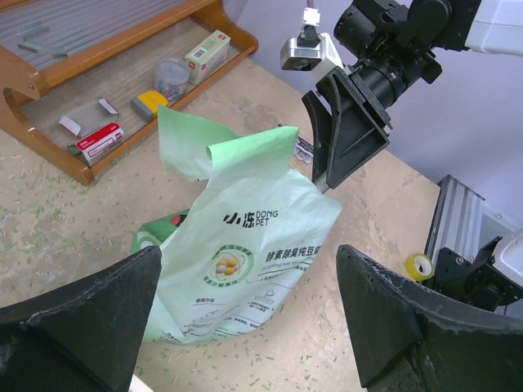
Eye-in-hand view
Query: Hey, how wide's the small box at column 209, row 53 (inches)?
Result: I'd say 2.0 in.
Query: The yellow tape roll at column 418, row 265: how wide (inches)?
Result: 1.8 in wide.
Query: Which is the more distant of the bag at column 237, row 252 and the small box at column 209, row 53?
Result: The small box is the farther one.
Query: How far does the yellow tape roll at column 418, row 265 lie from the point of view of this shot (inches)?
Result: Depth: 22.2 in.
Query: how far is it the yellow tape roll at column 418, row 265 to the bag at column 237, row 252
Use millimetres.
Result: Around 419 mm.
